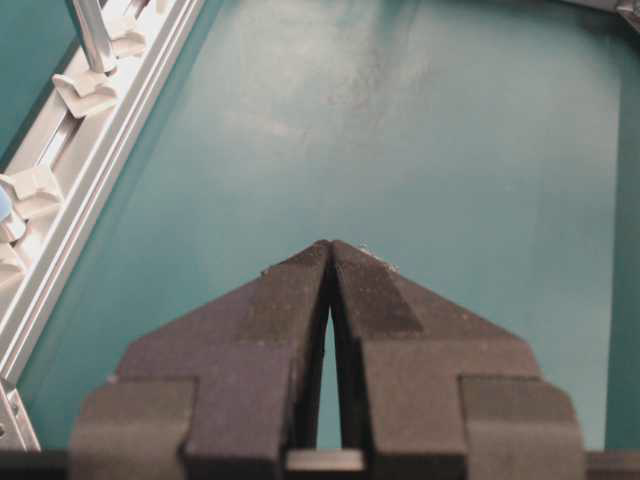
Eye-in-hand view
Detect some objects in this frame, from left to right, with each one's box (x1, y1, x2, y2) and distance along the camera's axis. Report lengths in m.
1. white plastic clip: [0, 165, 63, 220]; 0.232 m
2. silver aluminum rail: [0, 0, 204, 384]; 0.245 m
3. white plastic clip: [52, 70, 117, 118]; 0.254 m
4. silver metal rod: [66, 0, 116, 73]; 0.236 m
5. white plastic clip: [105, 14, 146, 58]; 0.269 m

